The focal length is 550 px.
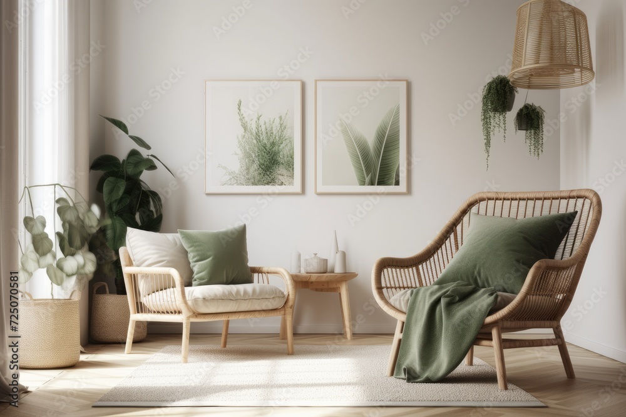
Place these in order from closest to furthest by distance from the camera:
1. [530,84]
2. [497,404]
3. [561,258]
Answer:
[497,404] < [561,258] < [530,84]

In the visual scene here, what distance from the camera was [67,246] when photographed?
10.4 ft

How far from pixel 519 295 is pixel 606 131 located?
167 cm

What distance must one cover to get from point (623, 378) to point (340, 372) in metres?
1.46

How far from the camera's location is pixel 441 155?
173 inches

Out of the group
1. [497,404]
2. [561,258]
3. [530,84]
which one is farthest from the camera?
[530,84]

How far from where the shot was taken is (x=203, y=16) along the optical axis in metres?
4.42

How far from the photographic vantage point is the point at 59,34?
363cm

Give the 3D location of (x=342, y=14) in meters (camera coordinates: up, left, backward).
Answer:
(1.57, -0.23, -4.43)

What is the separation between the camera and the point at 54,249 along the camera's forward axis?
3.48 metres

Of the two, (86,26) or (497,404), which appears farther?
(86,26)

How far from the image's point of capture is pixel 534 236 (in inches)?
113

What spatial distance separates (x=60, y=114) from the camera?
3.63 metres

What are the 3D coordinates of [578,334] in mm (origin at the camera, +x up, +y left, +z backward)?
(-875, -1843, -3822)

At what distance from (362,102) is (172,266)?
1.99 meters

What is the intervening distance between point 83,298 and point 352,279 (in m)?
2.00

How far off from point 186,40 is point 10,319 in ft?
8.75

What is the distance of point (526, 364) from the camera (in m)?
3.20

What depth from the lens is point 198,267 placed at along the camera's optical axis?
11.4 feet

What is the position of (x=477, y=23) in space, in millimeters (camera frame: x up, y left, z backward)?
(1488, -1320, -4414)

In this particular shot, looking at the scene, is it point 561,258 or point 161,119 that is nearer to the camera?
point 561,258

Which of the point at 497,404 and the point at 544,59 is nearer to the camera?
the point at 497,404

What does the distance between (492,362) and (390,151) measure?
1842 millimetres
